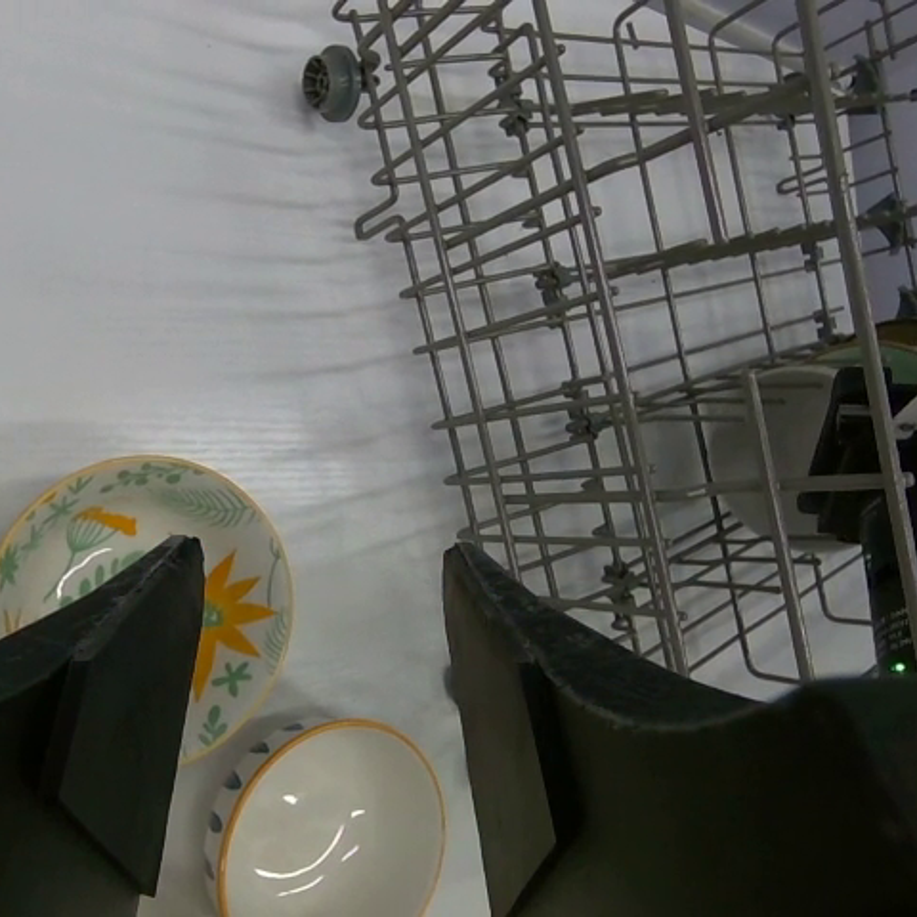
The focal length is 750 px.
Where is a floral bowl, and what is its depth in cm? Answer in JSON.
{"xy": [102, 526], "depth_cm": 31.5}
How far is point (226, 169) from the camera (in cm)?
37.2
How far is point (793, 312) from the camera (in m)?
0.60
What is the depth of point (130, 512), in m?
0.32
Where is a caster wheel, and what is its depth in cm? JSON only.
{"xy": [333, 81], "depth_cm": 36.9}
